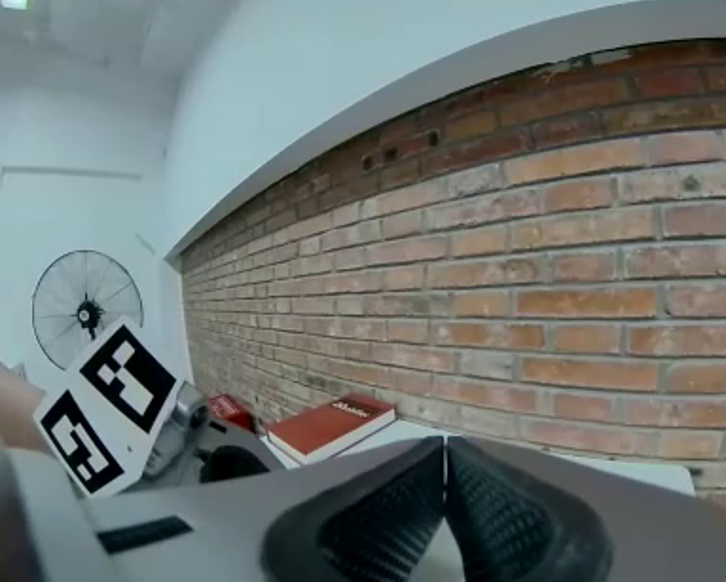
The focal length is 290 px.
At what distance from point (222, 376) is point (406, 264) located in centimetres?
147.0

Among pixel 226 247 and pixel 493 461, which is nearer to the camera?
pixel 493 461

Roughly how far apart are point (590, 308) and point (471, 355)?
23.2 centimetres

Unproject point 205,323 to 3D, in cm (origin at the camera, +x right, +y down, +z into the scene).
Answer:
(-99.0, 19.7, 179.9)

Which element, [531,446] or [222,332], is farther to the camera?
[222,332]

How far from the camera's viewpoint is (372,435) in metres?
0.58

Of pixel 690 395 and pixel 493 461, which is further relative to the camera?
pixel 690 395

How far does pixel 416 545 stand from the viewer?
0.08m

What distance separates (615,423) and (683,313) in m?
0.20

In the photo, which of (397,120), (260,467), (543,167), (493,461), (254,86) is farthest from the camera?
(254,86)

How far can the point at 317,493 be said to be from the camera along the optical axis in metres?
0.07

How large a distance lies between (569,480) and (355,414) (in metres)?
0.61

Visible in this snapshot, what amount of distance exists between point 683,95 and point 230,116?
1.32 meters

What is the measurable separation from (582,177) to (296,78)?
0.71 m

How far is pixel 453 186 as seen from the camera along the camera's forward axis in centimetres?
50.3

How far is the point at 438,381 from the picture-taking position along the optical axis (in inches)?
21.80

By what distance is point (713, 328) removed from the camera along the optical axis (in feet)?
0.65

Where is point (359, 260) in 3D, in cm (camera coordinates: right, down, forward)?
(-1.0, -7.3, 70.7)

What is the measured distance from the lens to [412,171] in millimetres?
574

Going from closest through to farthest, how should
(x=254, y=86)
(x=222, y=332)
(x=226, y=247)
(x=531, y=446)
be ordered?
(x=531, y=446), (x=254, y=86), (x=226, y=247), (x=222, y=332)

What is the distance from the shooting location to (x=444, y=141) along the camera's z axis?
513 mm

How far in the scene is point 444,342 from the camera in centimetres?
53.8

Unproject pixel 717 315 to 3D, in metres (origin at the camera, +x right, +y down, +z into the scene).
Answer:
(0.463, 0.038, 0.194)
